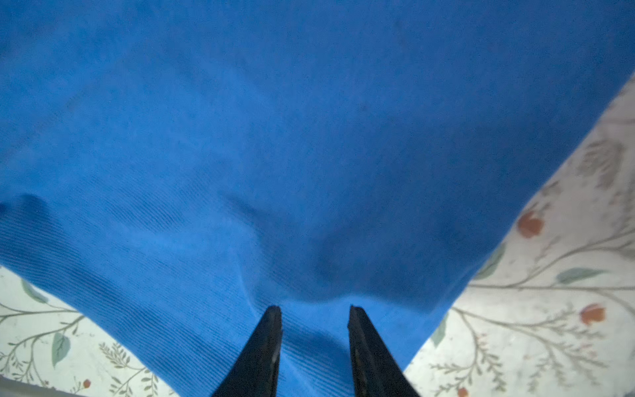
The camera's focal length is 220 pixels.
(1) what is distance of point (368, 65) to the camera
Report lengths in metres.
Solution: 0.102
(2) what is distance of point (188, 93) to the camera
Report lengths in metres.
Solution: 0.110
(3) what is distance of point (155, 164) to the camera
Report lengths in metres.
Solution: 0.119
(4) what is distance of point (342, 135) to the camera
Report lengths in metres.
Solution: 0.108
(5) what is distance of point (66, 310) to the camera
Report lengths in metres.
Solution: 0.158
(6) what is distance of point (268, 42) to the camera
Report lengths in metres.
Solution: 0.105
(7) How far off is point (97, 362) from whoever took this picture? Report lengths in metres.
Solution: 0.164
